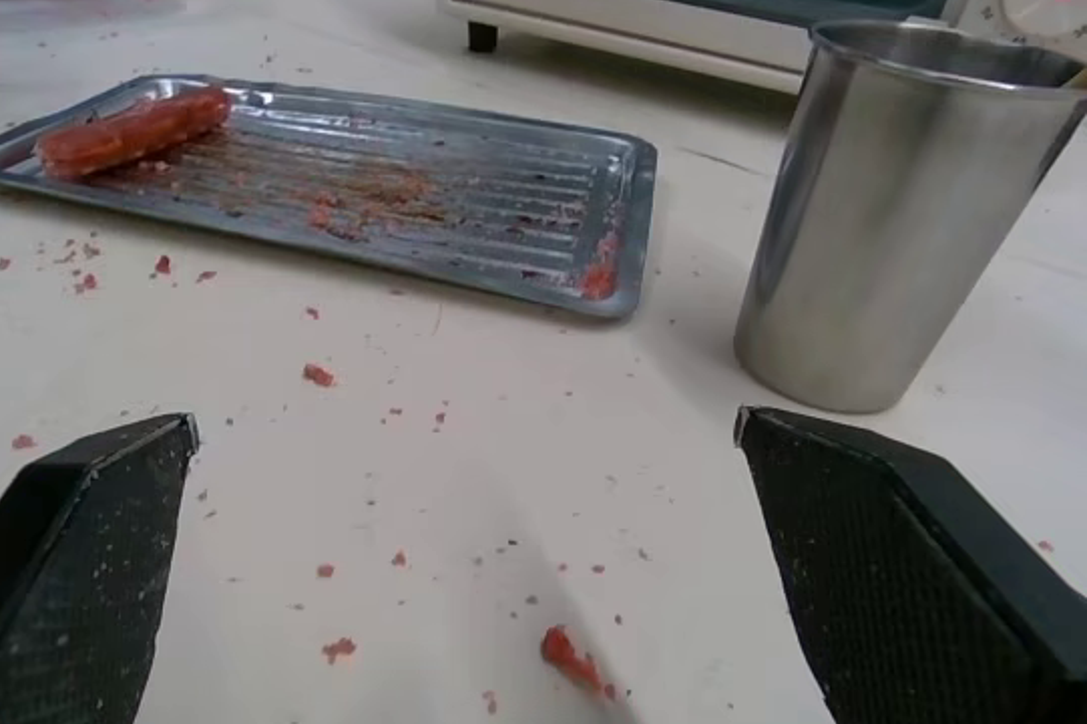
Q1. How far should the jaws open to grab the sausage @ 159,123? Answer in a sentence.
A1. The sausage @ 159,123 is approximately 0.8 inches in width.

